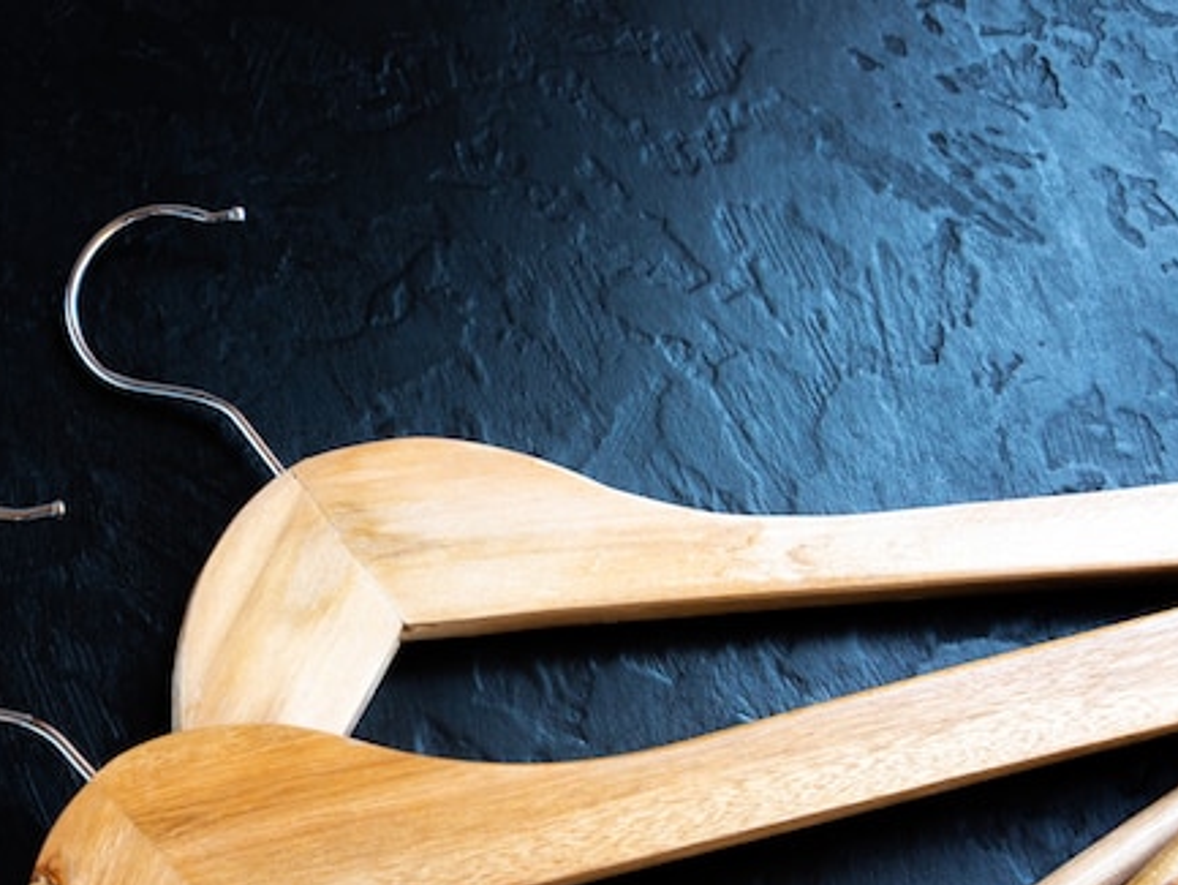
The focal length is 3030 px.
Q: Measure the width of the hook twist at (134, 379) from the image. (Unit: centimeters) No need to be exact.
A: 5cm
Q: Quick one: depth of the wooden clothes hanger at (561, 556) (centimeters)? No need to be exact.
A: 64cm
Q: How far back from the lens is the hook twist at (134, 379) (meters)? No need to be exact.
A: 0.67m
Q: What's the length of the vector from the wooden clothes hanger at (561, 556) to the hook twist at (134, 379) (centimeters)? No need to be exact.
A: 11cm
